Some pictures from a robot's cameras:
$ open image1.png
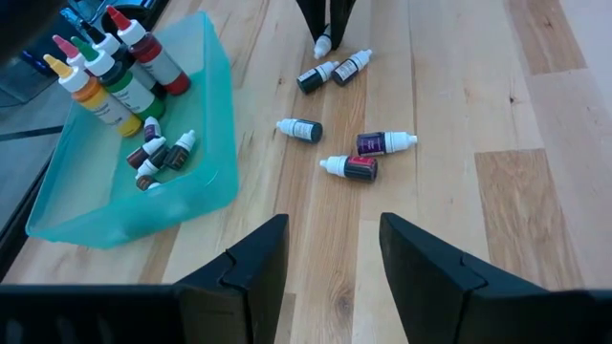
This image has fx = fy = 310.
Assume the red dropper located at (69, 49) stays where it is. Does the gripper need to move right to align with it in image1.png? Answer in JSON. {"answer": false}
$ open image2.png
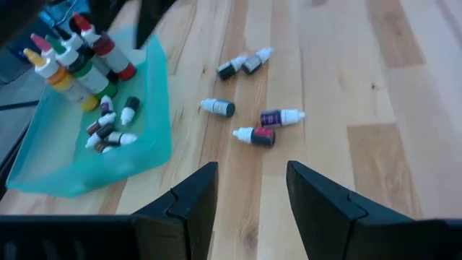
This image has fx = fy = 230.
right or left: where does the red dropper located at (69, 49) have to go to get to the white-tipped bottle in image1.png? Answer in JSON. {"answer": "right"}
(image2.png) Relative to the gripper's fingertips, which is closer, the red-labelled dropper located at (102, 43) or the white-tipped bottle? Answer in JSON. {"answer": "white-tipped bottle"}
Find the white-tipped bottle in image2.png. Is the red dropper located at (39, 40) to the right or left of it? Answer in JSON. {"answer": "left"}
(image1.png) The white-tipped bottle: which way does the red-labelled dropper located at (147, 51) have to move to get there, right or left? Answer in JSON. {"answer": "right"}
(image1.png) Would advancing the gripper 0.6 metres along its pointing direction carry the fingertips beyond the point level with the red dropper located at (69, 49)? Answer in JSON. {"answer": true}
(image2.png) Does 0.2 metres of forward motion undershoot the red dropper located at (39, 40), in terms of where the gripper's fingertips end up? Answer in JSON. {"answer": true}
